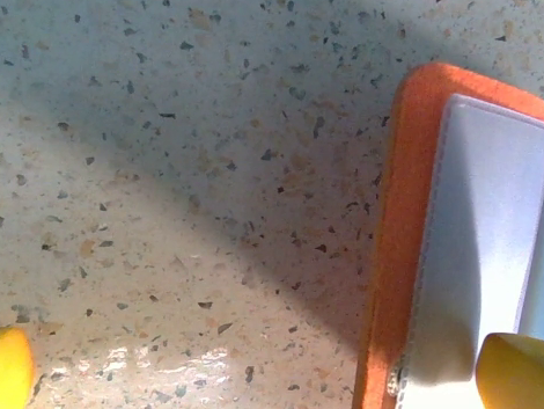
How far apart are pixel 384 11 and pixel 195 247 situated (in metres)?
0.07

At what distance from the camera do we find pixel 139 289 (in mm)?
100

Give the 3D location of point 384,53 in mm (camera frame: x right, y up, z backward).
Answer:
(27, 36, -107)

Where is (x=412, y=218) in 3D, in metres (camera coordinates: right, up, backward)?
(0.027, -0.003, -0.089)

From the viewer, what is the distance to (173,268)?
10.1 cm

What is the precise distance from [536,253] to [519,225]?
0.047ft

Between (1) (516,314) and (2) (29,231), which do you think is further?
(1) (516,314)

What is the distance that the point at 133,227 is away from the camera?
0.318 feet

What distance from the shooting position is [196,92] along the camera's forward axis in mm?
96

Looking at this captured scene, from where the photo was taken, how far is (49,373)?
0.10 metres

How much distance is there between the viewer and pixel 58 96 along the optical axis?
0.09 meters

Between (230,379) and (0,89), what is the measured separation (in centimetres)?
8.2

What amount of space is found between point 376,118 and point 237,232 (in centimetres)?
4.3

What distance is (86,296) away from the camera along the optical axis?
97 mm

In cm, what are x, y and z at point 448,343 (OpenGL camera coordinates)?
(3.8, -3.0, -10.0)

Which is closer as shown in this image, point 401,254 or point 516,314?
point 401,254

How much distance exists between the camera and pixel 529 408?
0.08 metres

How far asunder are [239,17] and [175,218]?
0.150 ft

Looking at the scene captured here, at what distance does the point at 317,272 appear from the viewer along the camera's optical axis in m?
0.11
